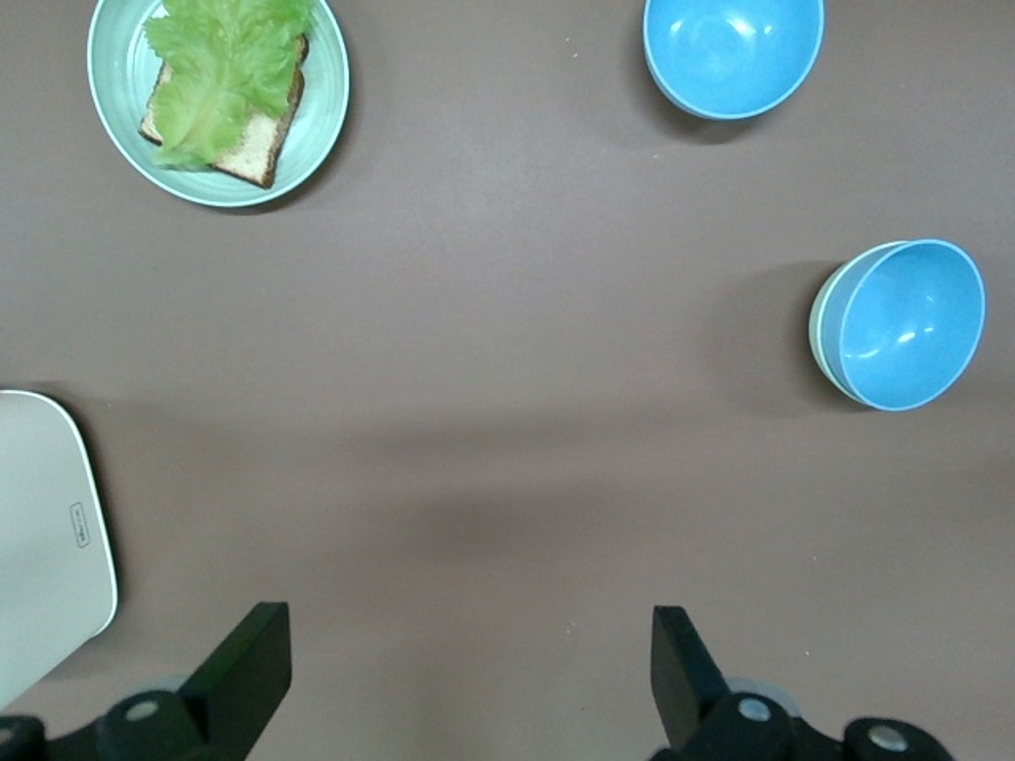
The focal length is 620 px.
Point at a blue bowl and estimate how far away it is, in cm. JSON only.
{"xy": [904, 322], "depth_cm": 51.8}
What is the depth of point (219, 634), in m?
0.565
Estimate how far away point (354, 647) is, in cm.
57.1
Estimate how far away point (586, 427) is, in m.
0.544
